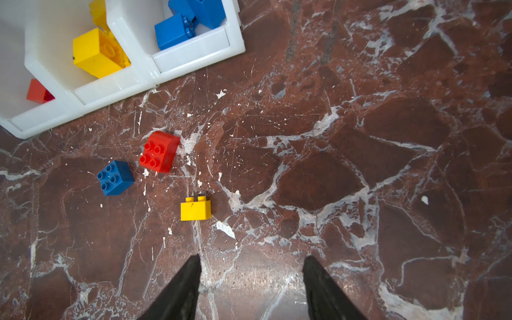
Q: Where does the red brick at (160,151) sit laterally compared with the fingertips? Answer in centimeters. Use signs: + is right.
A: -10.6
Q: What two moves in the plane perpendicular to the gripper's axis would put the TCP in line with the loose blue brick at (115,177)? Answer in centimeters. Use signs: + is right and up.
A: (-16.9, -3.4)
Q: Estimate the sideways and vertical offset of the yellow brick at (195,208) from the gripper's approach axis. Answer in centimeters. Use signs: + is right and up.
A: (-6.0, -5.2)
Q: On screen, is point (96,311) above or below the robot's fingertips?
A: below
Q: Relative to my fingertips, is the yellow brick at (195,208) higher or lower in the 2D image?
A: higher
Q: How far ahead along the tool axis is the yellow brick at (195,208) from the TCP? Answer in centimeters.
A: 10.0
